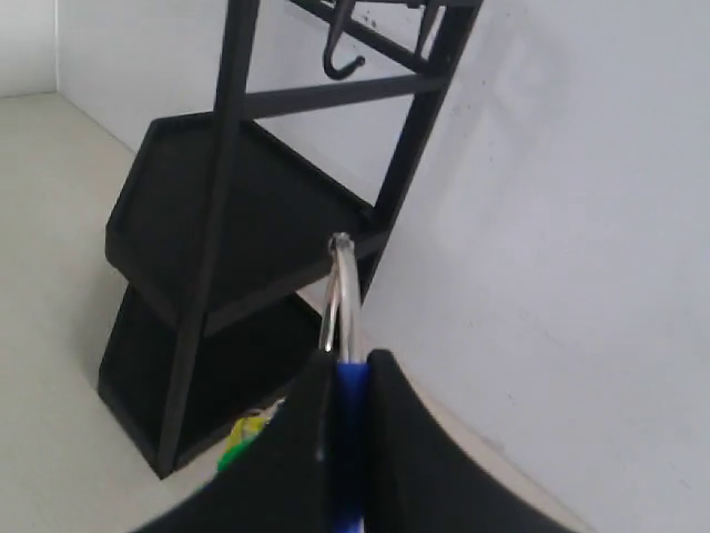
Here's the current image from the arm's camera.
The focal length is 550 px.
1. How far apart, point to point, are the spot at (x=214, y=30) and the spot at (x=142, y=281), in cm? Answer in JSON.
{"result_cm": 36.3}
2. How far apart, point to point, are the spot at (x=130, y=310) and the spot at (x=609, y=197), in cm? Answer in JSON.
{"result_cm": 41.9}
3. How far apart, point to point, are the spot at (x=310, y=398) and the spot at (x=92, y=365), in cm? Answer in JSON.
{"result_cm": 47.9}
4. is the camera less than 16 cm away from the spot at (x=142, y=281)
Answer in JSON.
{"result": false}
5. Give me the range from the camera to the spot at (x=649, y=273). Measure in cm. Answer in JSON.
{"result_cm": 41.1}
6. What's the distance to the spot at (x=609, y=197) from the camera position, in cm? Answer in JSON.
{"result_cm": 41.3}
